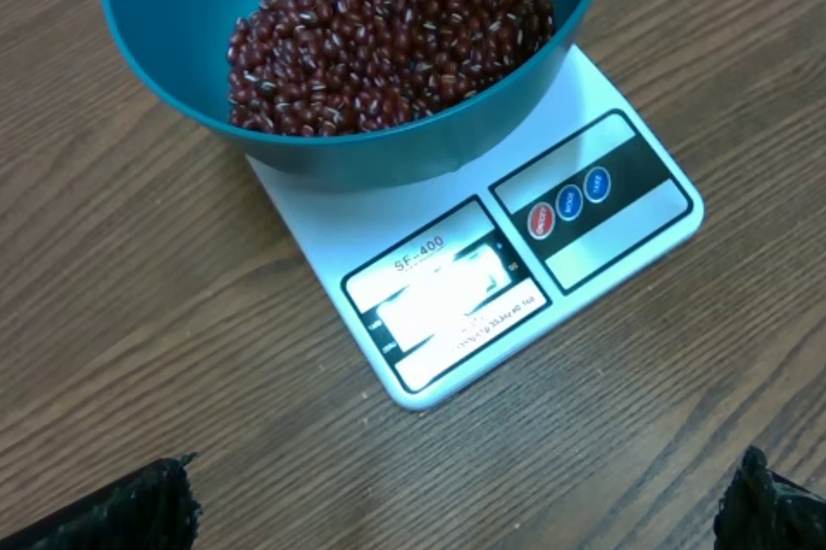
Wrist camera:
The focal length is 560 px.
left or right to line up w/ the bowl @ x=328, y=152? Left
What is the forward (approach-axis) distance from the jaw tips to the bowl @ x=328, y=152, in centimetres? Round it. 9 centimetres
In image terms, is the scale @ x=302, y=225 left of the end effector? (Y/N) Y
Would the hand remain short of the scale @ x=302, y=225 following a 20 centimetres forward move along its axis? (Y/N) N
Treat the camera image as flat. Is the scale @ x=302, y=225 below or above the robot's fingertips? Above
